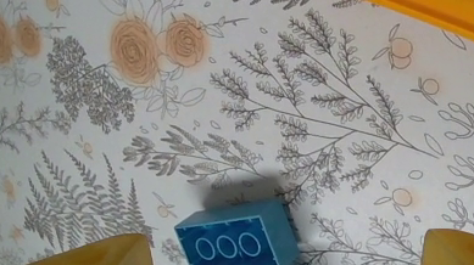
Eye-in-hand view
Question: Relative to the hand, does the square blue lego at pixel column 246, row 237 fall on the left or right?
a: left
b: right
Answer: a

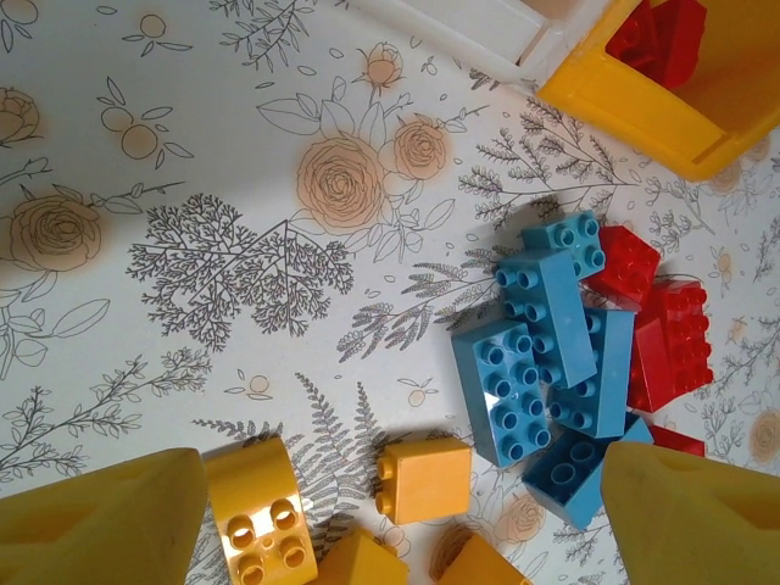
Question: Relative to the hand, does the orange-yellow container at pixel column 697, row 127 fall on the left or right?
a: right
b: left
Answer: a

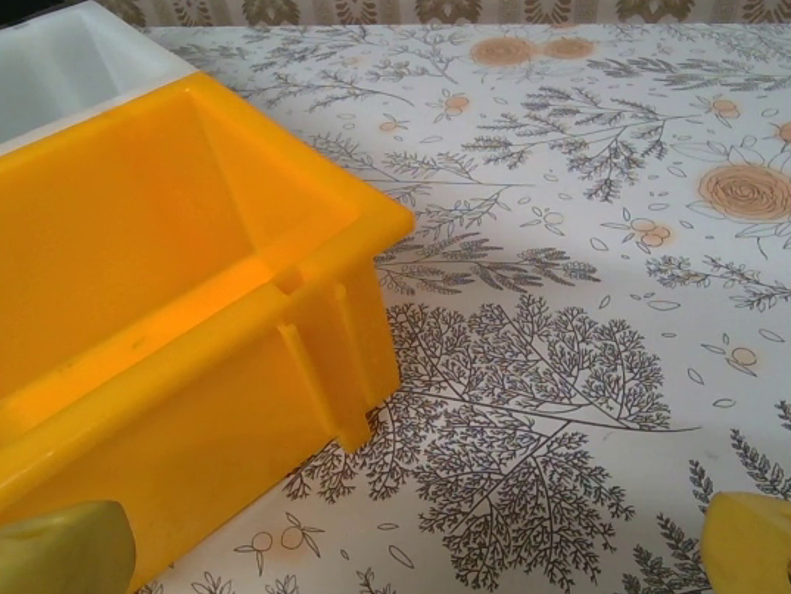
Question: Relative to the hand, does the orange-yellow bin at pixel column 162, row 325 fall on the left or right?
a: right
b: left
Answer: b

